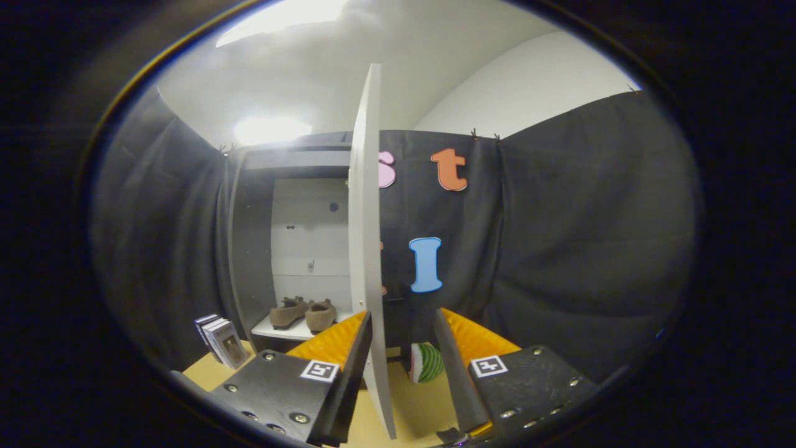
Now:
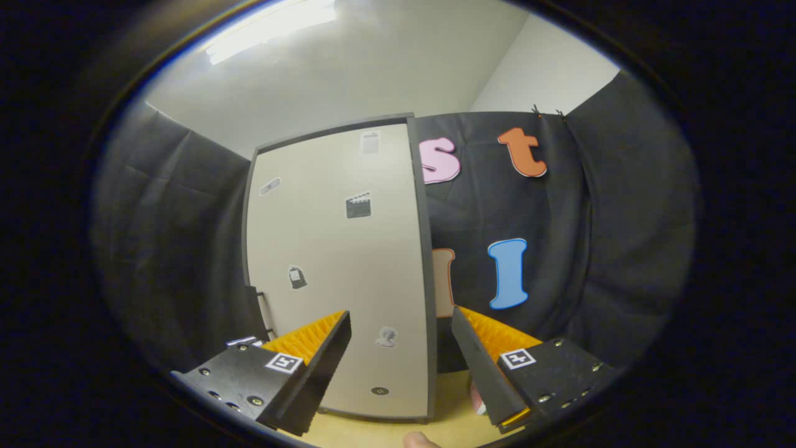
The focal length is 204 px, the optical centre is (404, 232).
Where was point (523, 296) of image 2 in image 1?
[439, 284]
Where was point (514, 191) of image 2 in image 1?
[436, 201]
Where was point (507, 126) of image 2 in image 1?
[442, 146]
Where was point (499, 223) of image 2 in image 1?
[420, 224]
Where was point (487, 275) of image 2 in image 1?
[407, 264]
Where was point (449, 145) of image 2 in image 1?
[389, 159]
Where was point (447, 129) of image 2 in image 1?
[392, 144]
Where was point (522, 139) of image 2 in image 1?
[452, 158]
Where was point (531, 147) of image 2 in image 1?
[458, 166]
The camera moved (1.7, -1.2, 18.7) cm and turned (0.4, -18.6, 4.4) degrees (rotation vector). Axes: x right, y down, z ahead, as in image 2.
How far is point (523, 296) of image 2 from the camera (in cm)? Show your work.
Same point in image 1: (439, 284)
Lens distortion: too large to triangulate
Depth by eye ≈ 68.6 cm
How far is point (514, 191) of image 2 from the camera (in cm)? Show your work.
Same point in image 1: (436, 201)
Lens distortion: too large to triangulate
Depth by eye ≈ 73.3 cm
